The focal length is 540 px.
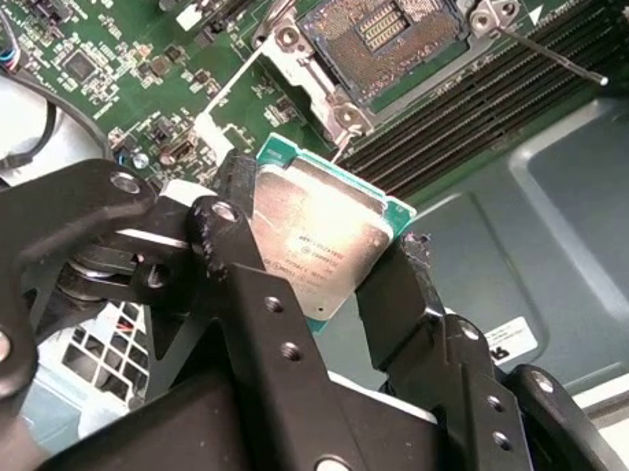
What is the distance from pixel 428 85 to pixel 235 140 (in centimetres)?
9.7

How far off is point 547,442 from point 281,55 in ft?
0.632

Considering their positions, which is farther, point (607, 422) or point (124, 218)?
point (607, 422)

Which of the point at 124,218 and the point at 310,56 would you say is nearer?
the point at 124,218

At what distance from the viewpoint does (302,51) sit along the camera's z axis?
245mm

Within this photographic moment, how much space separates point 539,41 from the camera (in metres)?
0.252

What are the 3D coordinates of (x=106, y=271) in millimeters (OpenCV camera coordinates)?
(-42, 7, 108)

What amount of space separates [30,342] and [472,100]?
0.791 ft

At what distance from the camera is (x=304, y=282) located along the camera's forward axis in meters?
0.155

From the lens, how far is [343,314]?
27.7cm

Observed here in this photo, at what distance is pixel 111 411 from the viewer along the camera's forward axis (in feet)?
0.880

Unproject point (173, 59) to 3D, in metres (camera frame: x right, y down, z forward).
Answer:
(-0.066, -0.082, 0.250)

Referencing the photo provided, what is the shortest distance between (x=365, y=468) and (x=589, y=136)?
242 millimetres

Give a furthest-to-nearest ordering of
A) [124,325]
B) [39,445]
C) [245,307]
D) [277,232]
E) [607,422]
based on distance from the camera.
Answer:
[124,325]
[607,422]
[277,232]
[245,307]
[39,445]

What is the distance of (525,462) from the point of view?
0.279ft

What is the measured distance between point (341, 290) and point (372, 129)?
134 millimetres

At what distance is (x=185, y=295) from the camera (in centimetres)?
11.5

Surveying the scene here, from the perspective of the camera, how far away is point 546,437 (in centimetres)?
10.3

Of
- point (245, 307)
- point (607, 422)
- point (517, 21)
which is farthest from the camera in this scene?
point (517, 21)

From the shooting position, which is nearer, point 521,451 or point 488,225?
point 521,451

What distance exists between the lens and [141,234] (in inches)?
4.24

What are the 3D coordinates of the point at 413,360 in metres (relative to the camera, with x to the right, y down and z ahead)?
(0.021, 0.027, 0.119)

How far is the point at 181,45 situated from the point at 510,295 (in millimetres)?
180
